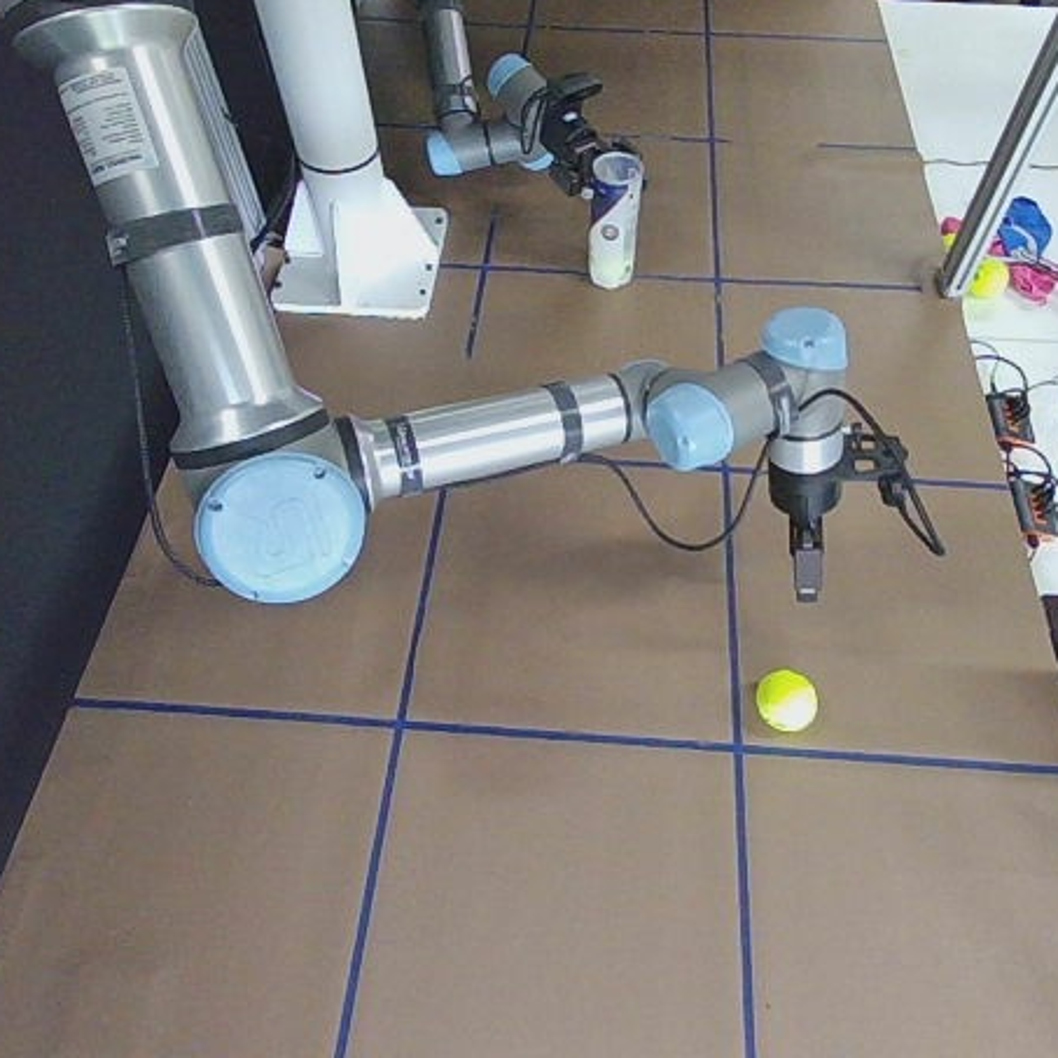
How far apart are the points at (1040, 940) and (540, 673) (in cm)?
59.7
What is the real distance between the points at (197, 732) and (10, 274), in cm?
56.7
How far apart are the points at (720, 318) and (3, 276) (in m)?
0.992
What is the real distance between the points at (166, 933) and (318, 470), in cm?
60.5
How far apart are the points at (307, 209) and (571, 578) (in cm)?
75.3
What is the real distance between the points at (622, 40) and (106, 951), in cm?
187.8
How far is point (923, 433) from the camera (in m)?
1.278
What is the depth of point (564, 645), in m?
1.080
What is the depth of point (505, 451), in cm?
81.4
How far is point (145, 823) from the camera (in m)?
0.959
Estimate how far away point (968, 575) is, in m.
1.140
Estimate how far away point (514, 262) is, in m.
1.489
